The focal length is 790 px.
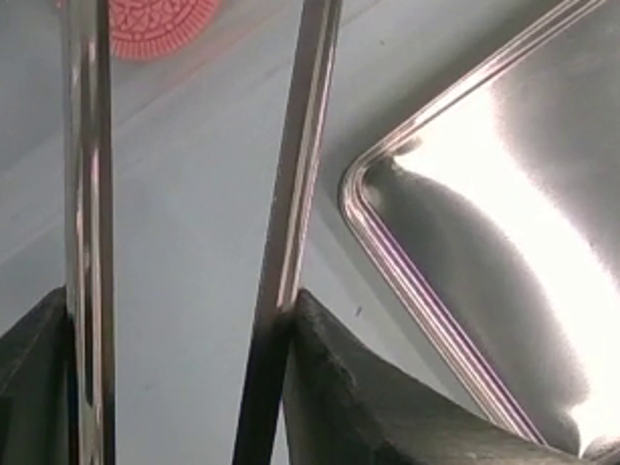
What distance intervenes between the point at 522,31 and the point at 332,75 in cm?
4.7

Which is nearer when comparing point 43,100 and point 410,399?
point 410,399

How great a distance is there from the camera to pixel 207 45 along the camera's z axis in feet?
0.663

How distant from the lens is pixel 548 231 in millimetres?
215

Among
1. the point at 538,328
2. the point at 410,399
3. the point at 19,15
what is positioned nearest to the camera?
the point at 410,399

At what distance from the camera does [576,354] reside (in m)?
0.225

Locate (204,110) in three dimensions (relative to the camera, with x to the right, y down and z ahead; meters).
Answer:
(-0.028, -0.032, 0.207)

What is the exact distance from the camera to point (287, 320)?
139 millimetres

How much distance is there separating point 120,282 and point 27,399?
12.6cm

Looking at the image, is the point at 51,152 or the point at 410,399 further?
the point at 51,152

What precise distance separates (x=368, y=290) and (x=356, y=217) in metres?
0.021

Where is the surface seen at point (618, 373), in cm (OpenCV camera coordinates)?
(8.2, 3.7, 22.6)

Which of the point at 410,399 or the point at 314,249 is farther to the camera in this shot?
the point at 314,249

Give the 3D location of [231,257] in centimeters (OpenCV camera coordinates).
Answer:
(-2.2, 0.7, 21.9)

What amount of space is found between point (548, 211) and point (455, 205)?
0.023m

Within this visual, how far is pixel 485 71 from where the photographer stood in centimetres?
20.4

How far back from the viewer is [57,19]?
0.200m

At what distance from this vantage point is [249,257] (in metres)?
0.219

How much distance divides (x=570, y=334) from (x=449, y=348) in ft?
0.104

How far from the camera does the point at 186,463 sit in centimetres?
23.8

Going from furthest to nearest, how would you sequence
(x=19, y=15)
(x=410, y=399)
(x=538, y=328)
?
1. (x=538, y=328)
2. (x=19, y=15)
3. (x=410, y=399)

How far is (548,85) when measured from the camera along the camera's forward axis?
205 millimetres
